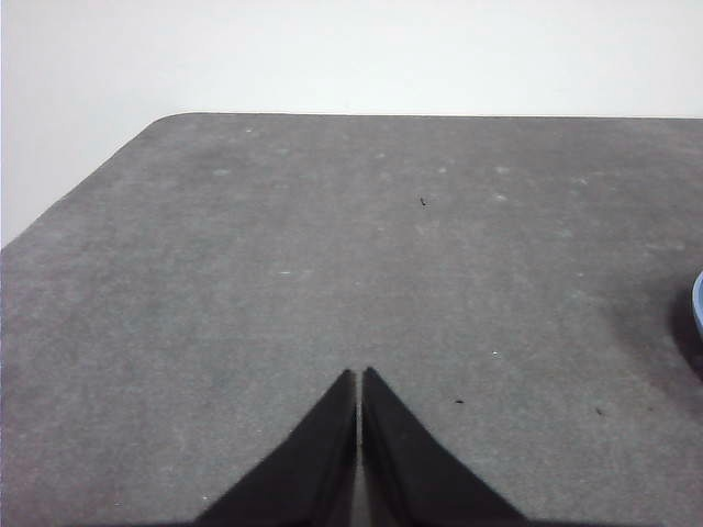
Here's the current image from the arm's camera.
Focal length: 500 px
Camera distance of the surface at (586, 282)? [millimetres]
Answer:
About 364 mm.
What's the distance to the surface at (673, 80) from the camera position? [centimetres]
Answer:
About 67.2 cm.
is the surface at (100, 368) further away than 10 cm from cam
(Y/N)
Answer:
Y.
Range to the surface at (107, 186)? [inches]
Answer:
About 19.5 in.
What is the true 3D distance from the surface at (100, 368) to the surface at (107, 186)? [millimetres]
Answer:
About 268 mm.
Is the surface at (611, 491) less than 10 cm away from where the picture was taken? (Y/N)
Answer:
N.
